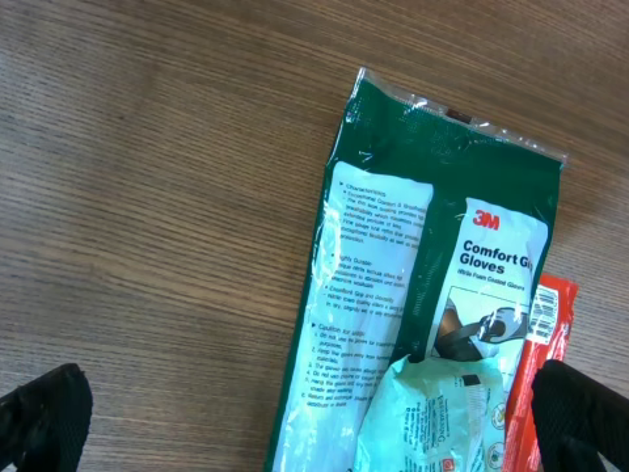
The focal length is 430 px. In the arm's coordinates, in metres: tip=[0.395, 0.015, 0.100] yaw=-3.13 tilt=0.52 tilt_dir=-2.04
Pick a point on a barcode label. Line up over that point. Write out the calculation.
Barcode label: at (545, 299)
Going straight down, the gripper lands at: (252, 308)
Error right in the picture ~ 0.163 m
Error up in the picture ~ 0.000 m
Picture right, in the arm's axes = (cos(yaw), sin(yaw)) = (cos(-3.13), sin(-3.13)) = (-1.000, -0.012)
Picture up, in the arm's axes = (-sin(yaw), cos(yaw)) = (0.012, -1.000)
Move = error right * picture right + error up * picture up = 0.163 * (-1.000, -0.012) + 0.000 * (0.012, -1.000) = (-0.163, -0.002) m
New position = tip + move = (0.395, 0.015) + (-0.163, -0.002) = (0.232, 0.013) m
Distance to move = sqrt((-0.163)**2 + (-0.002)**2) = 0.163 m
Already lined up (within 0.02 m)? 0.163 >= 0.02, so no
